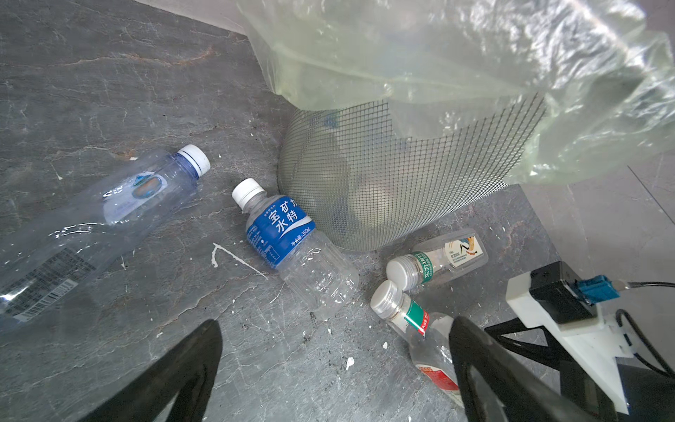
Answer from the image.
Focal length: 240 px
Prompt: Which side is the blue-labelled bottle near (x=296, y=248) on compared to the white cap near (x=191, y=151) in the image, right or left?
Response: Right

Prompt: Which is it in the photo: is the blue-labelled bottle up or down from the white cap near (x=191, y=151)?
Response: Down

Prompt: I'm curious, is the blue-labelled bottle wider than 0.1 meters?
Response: No

